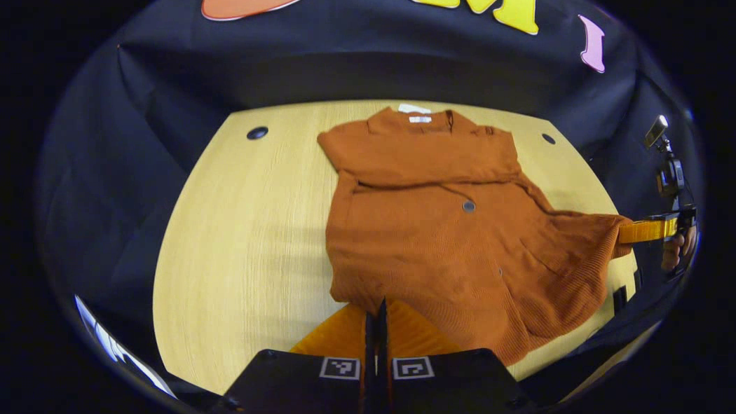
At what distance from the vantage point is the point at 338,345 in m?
0.08

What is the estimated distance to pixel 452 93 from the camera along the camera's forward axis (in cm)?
41.5

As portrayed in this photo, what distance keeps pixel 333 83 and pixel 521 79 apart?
43.4cm

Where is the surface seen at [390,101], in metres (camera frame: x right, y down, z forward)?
(0.047, -0.262, 0.438)

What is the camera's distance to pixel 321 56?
1.033 feet

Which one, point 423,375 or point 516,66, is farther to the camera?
point 516,66

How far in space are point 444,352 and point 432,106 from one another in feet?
1.67

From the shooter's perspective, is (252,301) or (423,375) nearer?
(423,375)

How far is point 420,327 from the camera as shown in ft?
0.30

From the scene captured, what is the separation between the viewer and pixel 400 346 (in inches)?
3.02

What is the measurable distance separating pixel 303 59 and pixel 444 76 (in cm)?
28.1

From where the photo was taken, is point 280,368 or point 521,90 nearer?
point 280,368

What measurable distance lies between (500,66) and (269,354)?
581mm

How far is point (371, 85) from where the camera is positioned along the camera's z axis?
0.39m

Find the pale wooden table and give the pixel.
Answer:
[247, 245]

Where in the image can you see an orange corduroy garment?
[437,232]

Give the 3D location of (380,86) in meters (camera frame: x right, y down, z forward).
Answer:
(0.022, -0.280, 0.397)

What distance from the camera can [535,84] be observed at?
351 mm

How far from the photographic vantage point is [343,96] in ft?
1.36
